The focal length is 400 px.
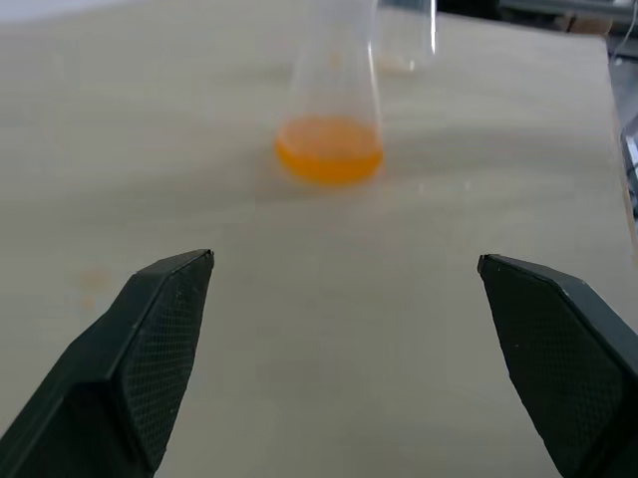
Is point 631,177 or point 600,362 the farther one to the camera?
point 631,177

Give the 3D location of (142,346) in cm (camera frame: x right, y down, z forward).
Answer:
(-2.8, 1.7, 6.2)

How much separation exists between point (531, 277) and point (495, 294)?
1.6 centimetres

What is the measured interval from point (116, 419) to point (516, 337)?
0.251ft

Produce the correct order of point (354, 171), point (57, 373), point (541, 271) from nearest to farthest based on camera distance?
point (57, 373) → point (541, 271) → point (354, 171)

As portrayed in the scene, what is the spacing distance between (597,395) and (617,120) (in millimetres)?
462

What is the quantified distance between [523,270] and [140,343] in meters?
0.08

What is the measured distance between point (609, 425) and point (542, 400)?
0.047 feet

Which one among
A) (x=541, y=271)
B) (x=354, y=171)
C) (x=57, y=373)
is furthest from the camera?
(x=354, y=171)

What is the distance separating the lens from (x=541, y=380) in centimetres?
7.3

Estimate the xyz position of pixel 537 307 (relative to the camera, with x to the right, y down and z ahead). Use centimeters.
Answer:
(4.3, 1.3, 7.6)

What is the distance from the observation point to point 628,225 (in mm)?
274

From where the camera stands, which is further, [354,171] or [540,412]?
[354,171]

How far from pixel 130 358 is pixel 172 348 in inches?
0.60

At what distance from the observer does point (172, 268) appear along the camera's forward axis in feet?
0.26

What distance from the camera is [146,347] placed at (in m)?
0.06

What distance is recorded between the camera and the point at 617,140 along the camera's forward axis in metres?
0.37

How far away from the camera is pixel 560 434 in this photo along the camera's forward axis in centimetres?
6.8

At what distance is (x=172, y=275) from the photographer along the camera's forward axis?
7.6 cm

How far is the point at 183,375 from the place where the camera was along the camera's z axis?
3.16 inches

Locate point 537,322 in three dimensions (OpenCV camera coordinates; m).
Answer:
(0.042, 0.016, 0.076)

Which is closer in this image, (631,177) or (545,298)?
(545,298)

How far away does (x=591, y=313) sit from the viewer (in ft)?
0.22
